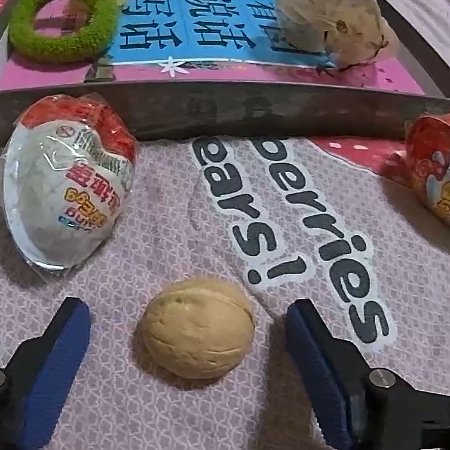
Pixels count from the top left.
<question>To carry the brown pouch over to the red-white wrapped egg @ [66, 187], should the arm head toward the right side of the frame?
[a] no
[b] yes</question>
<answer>a</answer>
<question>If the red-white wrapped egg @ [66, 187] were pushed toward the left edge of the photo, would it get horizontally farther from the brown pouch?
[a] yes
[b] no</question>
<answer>a</answer>
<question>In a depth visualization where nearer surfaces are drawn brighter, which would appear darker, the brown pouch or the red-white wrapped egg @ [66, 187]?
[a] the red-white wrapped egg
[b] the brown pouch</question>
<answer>b</answer>
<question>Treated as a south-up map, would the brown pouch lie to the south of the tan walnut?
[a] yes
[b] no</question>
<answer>a</answer>
